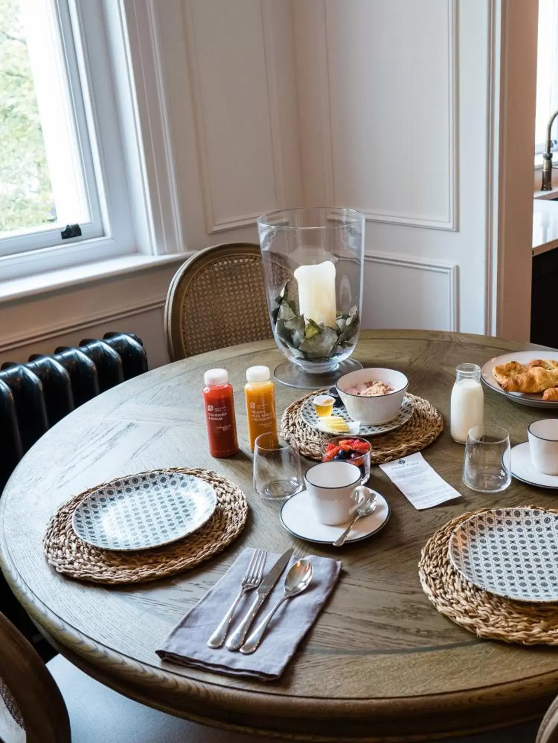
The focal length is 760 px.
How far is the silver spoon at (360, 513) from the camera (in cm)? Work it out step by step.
Edge pixels: (370, 490), (340, 546)
Real size parallel to the image plane: about 9.4 cm
Size in pixels = sqrt((370 - 340)^2 + (546 - 490)^2) = 64 px
Depth = focal length * real size / size in pixels = 760 * 9.4 / 64 = 111.6 cm
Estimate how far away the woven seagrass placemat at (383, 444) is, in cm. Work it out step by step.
Edge pixels: (280, 424), (443, 431)
Real size parallel to the image plane: about 28.9 cm
Size in pixels = sqrt((443 - 280)^2 + (431 - 424)^2) = 163 px
Depth = focal length * real size / size in pixels = 760 * 28.9 / 163 = 134.7 cm
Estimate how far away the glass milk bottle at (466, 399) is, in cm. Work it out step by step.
Edge pixels: (464, 363), (464, 443)
Real size parallel to the image plane: about 14.0 cm
Size in pixels = 443 - 363 = 80 px
Depth = focal length * real size / size in pixels = 760 * 14.0 / 80 = 133.0 cm
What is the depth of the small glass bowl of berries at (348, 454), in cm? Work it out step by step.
Edge pixels: (322, 460), (370, 460)
Real size parallel to the image plane: about 7.7 cm
Size in pixels = 370 - 322 = 48 px
Depth = focal length * real size / size in pixels = 760 * 7.7 / 48 = 121.9 cm
